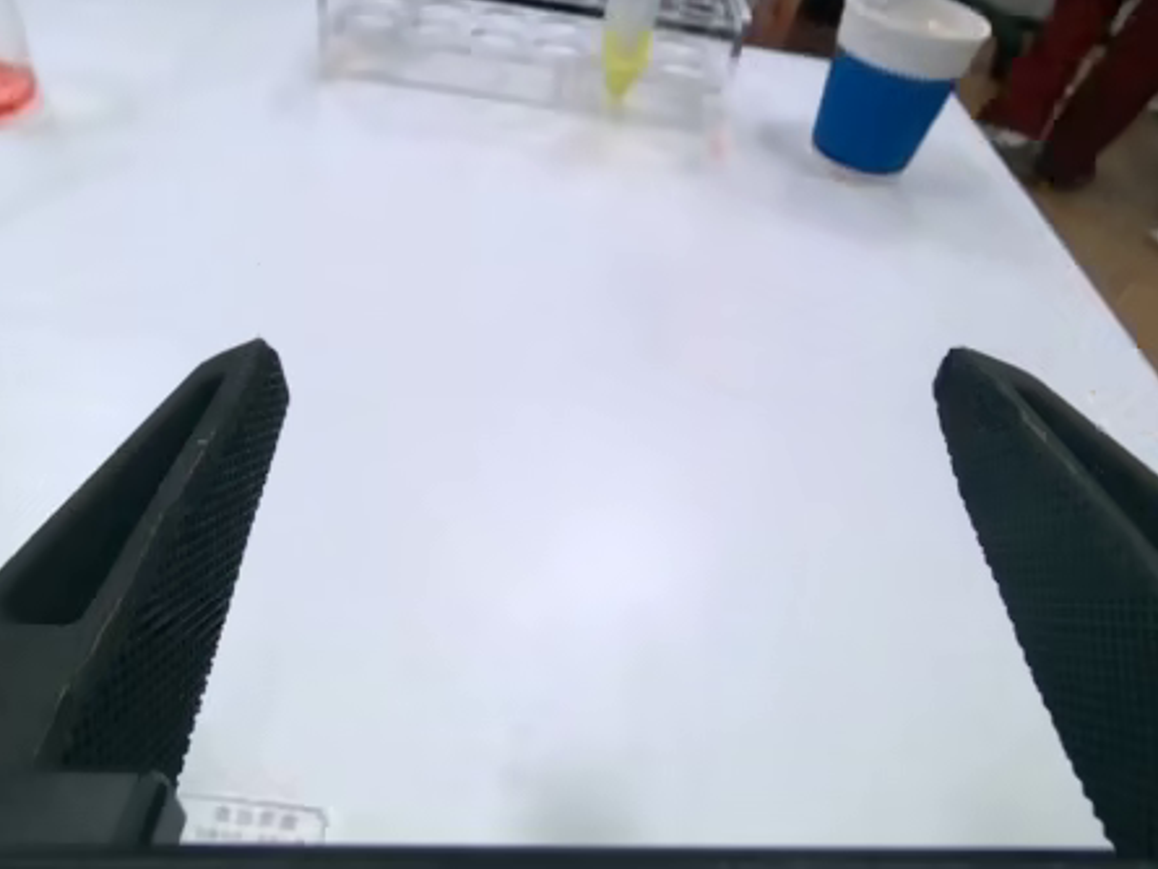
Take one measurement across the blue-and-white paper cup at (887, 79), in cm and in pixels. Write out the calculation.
Actual size ≈ 6.4 cm
Edges: (832, 66), (948, 95)
Size in pixels = √((948 − 832)² + (95 − 66)²) = 120 px
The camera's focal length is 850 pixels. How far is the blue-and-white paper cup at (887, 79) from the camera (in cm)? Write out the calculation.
Depth = focal length × actual size ÷ size in pixels = 850 × 6.4 ÷ 120 = 45.3 cm
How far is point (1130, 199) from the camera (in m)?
2.240
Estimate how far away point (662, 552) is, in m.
0.283
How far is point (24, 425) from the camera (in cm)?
28.2
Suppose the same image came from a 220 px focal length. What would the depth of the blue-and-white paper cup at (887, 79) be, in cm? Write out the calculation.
Depth = focal length × actual size ÷ size in pixels = 220 × 6.4 ÷ 120 = 11.7 cm
